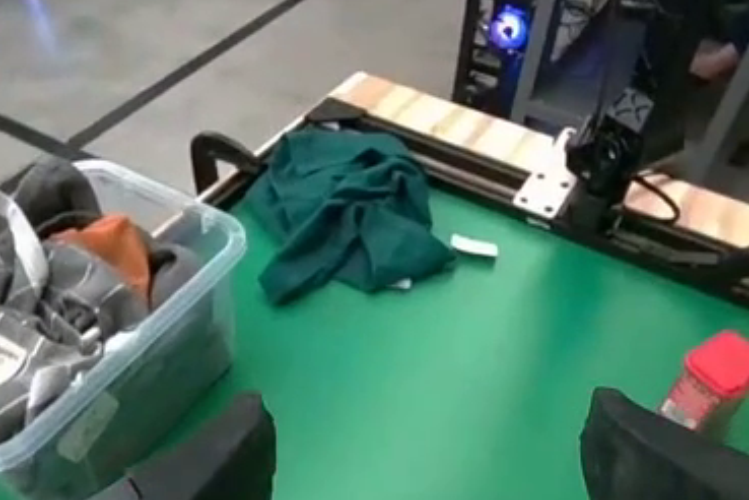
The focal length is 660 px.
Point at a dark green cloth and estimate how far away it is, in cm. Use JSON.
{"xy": [339, 194], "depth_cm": 70.9}
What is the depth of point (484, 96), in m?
2.431
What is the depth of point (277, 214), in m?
0.719
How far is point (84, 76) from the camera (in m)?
2.565
